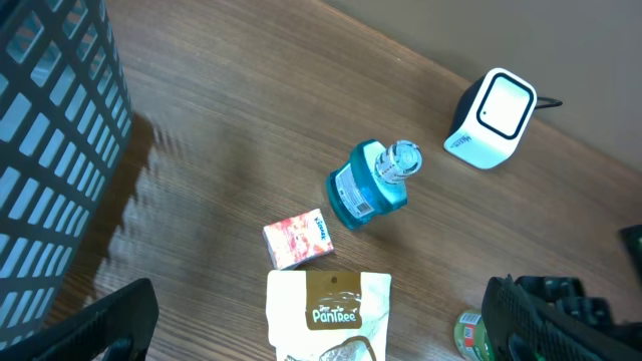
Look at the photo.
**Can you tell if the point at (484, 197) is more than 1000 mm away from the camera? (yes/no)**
No

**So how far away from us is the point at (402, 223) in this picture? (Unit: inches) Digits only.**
17.9

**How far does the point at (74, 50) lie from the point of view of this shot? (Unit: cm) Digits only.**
20.9

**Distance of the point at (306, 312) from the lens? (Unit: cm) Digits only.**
35.6

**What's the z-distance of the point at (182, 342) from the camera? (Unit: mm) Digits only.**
345

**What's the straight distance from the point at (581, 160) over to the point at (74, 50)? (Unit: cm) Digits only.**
73.7

